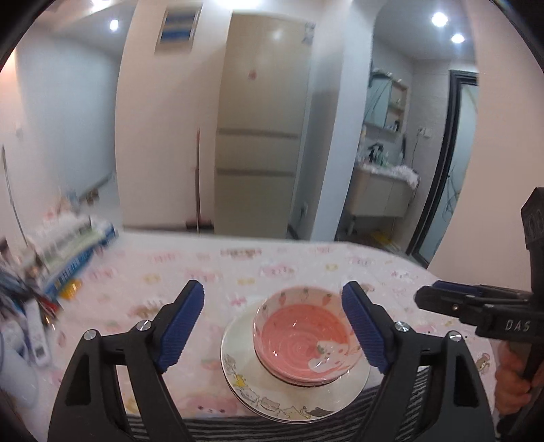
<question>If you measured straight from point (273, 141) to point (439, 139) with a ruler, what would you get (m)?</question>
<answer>1.72 m</answer>
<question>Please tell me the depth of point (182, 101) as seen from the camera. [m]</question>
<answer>1.31 m</answer>
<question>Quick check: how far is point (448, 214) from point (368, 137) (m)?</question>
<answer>1.14 m</answer>
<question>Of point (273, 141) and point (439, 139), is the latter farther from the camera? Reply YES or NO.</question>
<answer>YES</answer>
